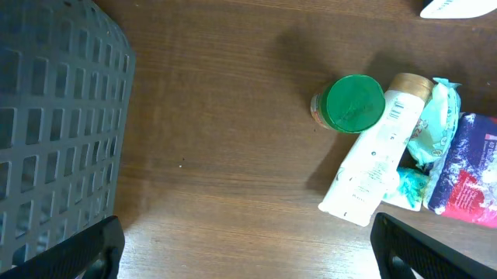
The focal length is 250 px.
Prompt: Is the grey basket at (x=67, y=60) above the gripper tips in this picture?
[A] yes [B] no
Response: A

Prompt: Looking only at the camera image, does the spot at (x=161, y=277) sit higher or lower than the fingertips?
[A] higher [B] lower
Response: B

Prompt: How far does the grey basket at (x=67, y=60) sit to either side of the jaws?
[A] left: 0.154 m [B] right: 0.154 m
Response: A

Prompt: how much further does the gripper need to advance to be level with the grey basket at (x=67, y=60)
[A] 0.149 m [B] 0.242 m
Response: A

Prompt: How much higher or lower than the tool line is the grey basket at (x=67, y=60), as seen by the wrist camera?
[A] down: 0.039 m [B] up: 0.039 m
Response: B

